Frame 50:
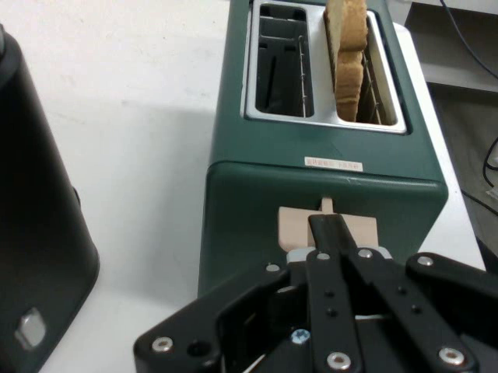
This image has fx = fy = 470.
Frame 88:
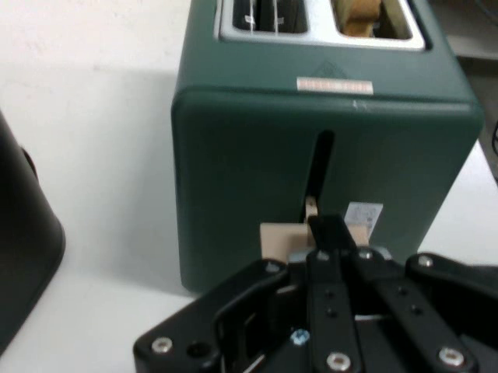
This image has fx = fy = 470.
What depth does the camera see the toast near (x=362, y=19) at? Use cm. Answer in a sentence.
I'd estimate 24.0 cm.
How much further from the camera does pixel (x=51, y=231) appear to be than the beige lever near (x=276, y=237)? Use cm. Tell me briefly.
By about 8.6 cm.
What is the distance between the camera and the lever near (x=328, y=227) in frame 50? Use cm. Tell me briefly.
Roughly 18.2 cm.
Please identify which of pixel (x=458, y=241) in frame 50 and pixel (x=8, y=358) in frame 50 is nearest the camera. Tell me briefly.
Pixel (x=8, y=358) in frame 50.
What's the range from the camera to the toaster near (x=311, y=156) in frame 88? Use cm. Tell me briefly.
Around 20.1 cm.
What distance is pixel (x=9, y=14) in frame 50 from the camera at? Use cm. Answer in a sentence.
The depth is 61.9 cm.
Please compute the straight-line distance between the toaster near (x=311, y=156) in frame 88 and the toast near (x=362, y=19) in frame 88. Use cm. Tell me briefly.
About 8.8 cm.
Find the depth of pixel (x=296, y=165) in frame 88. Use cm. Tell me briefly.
Approximately 20.6 cm.
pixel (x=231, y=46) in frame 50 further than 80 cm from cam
nope
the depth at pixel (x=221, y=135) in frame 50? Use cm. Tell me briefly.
Maybe 25.6 cm.
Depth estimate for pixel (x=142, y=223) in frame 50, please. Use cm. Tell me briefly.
40.9 cm or so.
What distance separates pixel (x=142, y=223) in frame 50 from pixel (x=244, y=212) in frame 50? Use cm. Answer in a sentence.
That's roughly 17.7 cm.
